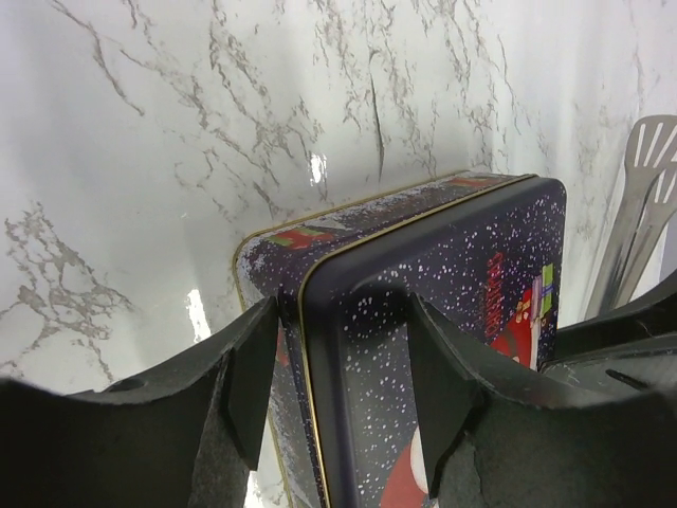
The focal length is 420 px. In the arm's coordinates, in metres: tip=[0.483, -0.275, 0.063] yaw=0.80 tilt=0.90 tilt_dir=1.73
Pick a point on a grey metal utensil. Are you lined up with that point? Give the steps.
Grey metal utensil: at (652, 145)
Where the gripper would land, going straight down: (340, 307)
Offset right in the picture ~ 0.406 m
Offset up in the picture ~ 0.072 m
Picture right, in the arm's axes = (cos(yaw), sin(yaw)) = (cos(0.80), sin(0.80)) = (0.697, 0.717)
Picture up, in the arm's axes = (-sin(yaw), cos(yaw)) = (-0.717, 0.697)
Move = offset right * picture right + offset up * picture up = 0.406 * (0.697, 0.717) + 0.072 * (-0.717, 0.697) = (0.231, 0.341) m
New position = tip + move = (0.483, -0.275) + (0.231, 0.341) = (0.714, 0.066) m
Distance to move = sqrt(0.231**2 + 0.341**2) = 0.412 m
Lined up (within 0.02 m)? 0.412 >= 0.02, so no
